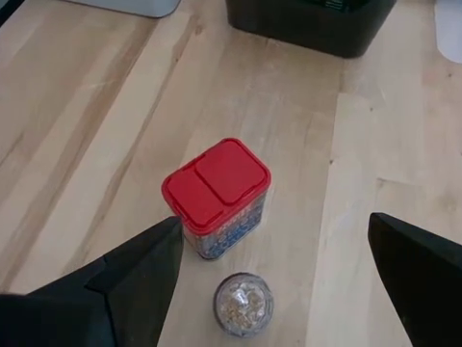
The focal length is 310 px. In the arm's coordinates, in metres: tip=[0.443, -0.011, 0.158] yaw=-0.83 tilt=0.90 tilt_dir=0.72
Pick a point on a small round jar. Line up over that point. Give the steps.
Small round jar: pixel (243, 304)
Spot straight below the gripper: (255, 287)
Gap right in the picture ≈ -0.007 m
Gap up in the picture ≈ -0.010 m
Picture right, in the arm's axes = (cos(yaw), sin(yaw)) = (cos(-0.83), sin(-0.83)) = (0.675, -0.738)
Picture up, in the arm's axes = (-sin(yaw), cos(yaw)) = (0.738, 0.675)
Move = gap right · picture right + gap up · picture up = -0.007 · (0.675, -0.738) + (-0.010) · (0.738, 0.675) = (-0.012, -0.002) m
Goal = tip + move = (0.443, -0.011) + (-0.012, -0.002) = (0.431, -0.013) m
Length of the move = √((-0.012)² + (-0.002)²) = 0.012 m
Lined up before moving (within 0.02 m)? 0.012 < 0.02, so yes
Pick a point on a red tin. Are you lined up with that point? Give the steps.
Red tin: pixel (218, 197)
Spot straight below the gripper: (255, 287)
Gap right in the picture ≈ -0.024 m
Gap up in the picture ≈ 0.049 m
Picture right, in the arm's axes = (cos(yaw), sin(yaw)) = (cos(-0.83), sin(-0.83)) = (0.675, -0.738)
Picture up, in the arm's axes = (-sin(yaw), cos(yaw)) = (0.738, 0.675)
Move = gap right · picture right + gap up · picture up = -0.024 · (0.675, -0.738) + 0.049 · (0.738, 0.675) = (0.020, 0.051) m
Goal = tip + move = (0.443, -0.011) + (0.020, 0.051) = (0.463, 0.040) m
Length of the move = √(0.020² + 0.051²) = 0.055 m
Lined up (within 0.02 m)? 0.055 ≥ 0.02, so no
